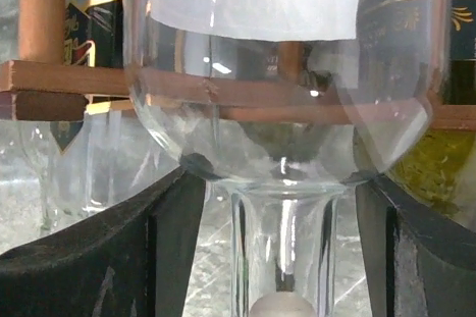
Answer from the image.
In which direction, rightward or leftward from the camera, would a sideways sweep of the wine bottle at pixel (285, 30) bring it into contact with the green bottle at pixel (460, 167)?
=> Rightward
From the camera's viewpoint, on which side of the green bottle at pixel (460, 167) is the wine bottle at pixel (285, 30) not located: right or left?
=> Right
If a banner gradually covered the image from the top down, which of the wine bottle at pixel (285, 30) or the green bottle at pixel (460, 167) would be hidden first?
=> The wine bottle
